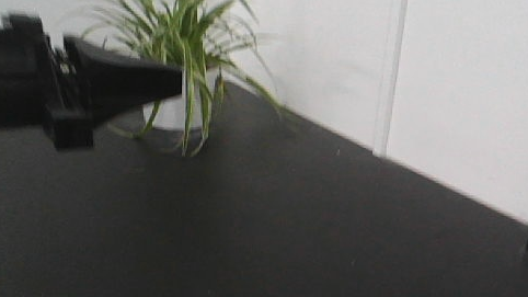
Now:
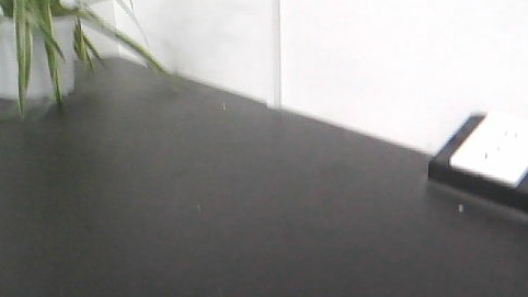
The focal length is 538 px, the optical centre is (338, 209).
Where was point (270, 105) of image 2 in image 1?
[376, 153]
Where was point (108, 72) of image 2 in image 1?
[233, 105]
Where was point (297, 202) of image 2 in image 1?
[426, 264]
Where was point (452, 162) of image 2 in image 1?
out of view
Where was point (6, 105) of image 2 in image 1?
[165, 139]
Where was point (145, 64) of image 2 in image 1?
[255, 94]
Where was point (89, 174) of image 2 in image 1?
[259, 220]
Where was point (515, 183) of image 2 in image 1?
out of view
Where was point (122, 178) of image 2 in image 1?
[285, 226]
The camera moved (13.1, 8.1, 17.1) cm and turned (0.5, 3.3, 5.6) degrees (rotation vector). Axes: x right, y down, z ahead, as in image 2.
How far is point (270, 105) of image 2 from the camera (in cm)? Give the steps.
Match in image 1: (376, 153)
Lens distortion: small
Corrected for the turn = (376, 153) rotated by (-0.5, -3.3, -5.6) degrees = (340, 156)
Disparity in x = 340 - 270 = 70 px
Pixels from centre = 340 - 338 = 2 px
Depth = (focal length × move right - pixels from centre × move ahead) / disparity = (538 × 13.1 - 2 × 17.1) / 70 = (7047.8 - 34.2) / 70 = 7013.6 / 70 = 100.2 cm
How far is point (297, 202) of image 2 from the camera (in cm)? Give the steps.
Match in image 1: (426, 264)
Lens distortion: small
Corrected for the turn = (426, 264) rotated by (-0.5, -3.3, -5.6) degrees = (400, 261)
Disparity in x = 400 - 297 = 103 px
Pixels from centre = 400 - 338 = 62 px
Depth = (focal length × move right - pixels from centre × move ahead) / disparity = (538 × 13.1 - 62 × 17.1) / 103 = (7047.8 - 1060.2) / 103 = 5987.6 / 103 = 58.1 cm
